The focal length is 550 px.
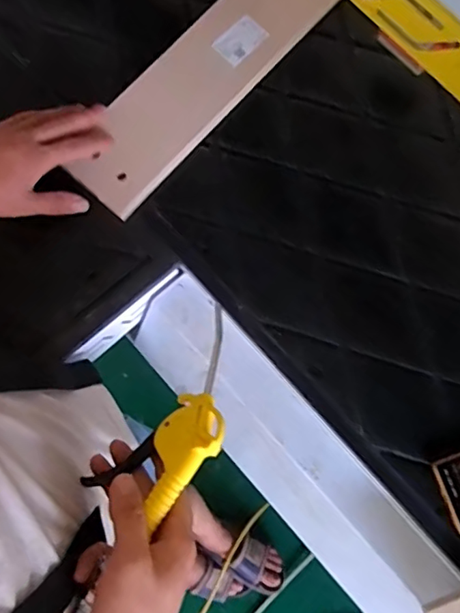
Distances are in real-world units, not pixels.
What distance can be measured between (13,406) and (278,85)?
470 millimetres

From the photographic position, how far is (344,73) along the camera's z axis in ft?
2.180

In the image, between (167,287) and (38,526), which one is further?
(167,287)

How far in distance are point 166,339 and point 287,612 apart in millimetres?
945

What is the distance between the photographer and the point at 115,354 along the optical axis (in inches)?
55.09

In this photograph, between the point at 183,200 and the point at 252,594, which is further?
the point at 252,594

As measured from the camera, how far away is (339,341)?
0.585 meters

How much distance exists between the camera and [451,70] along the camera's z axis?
1.254 feet

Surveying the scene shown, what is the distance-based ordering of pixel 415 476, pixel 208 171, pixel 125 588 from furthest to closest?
pixel 208 171 → pixel 415 476 → pixel 125 588

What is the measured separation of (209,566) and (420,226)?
0.986m

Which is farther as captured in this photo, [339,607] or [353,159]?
[339,607]

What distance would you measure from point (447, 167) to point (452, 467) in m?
0.335

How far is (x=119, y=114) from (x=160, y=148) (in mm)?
61

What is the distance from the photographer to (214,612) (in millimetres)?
1276

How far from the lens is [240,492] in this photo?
1.279 m

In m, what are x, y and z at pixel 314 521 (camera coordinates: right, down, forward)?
(0.100, 0.257, 0.645)

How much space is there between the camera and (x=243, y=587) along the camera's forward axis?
1293mm

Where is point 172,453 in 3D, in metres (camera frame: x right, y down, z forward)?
(-0.044, 0.113, 0.417)

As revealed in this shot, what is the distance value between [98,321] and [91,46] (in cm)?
34.0

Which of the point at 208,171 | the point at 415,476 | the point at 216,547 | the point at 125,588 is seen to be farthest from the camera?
the point at 216,547

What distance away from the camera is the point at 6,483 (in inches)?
13.78

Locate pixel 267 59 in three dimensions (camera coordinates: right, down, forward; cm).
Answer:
(4.3, -29.0, 64.7)

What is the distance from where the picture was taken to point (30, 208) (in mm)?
573
